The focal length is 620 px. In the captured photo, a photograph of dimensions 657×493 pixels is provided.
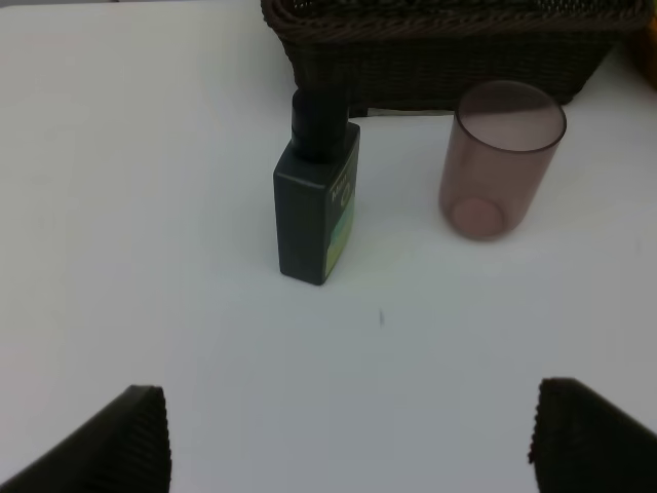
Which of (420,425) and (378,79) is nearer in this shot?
(420,425)

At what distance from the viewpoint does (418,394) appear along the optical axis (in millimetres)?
376

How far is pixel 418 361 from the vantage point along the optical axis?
390mm

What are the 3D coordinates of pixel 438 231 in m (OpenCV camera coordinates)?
(0.077, -0.013, 0.457)

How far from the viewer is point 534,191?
1.363 feet

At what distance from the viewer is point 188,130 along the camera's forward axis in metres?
0.517

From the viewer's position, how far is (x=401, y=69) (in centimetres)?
48.3

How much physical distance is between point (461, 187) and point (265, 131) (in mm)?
183

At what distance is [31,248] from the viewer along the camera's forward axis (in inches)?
17.22

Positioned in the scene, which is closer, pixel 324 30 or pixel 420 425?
pixel 420 425

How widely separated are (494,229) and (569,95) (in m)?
0.165

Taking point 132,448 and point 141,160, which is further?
point 141,160

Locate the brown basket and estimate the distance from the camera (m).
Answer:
[441, 46], 0.464 m

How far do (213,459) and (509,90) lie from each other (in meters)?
0.290

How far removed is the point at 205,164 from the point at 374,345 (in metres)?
0.204

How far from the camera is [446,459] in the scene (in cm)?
35.3

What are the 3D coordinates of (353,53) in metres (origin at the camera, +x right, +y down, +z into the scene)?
(0.014, -0.145, 0.464)

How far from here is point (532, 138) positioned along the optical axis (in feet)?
1.332
